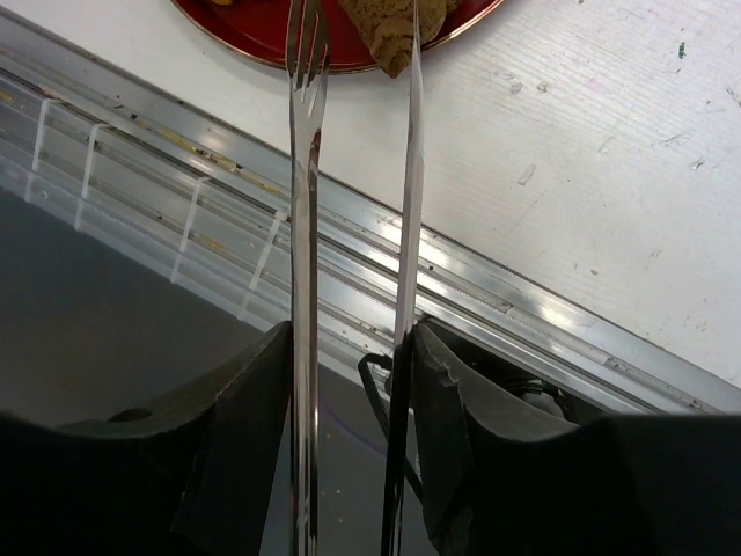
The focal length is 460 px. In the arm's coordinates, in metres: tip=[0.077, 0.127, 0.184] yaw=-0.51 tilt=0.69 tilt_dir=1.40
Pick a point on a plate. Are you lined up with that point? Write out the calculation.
Plate: at (248, 26)
Spot straight below the gripper: (431, 247)
Error right in the picture ≈ -0.124 m
Error up in the picture ≈ 0.145 m
Picture right, in the arm's axes = (cos(yaw), sin(yaw)) = (cos(-0.51), sin(-0.51)) = (0.873, -0.488)
Picture up, in the arm's axes = (-sin(yaw), cos(yaw)) = (0.488, 0.873)
Move = error right * picture right + error up * picture up = -0.124 * (0.873, -0.488) + 0.145 * (0.488, 0.873) = (-0.037, 0.187) m
Target = tip + move = (0.077, 0.127) + (-0.037, 0.187) = (0.040, 0.314) m
Length of the move = sqrt((-0.037)^2 + 0.187^2) = 0.191 m
Lined up (within 0.02 m)? 0.191 >= 0.02, so no
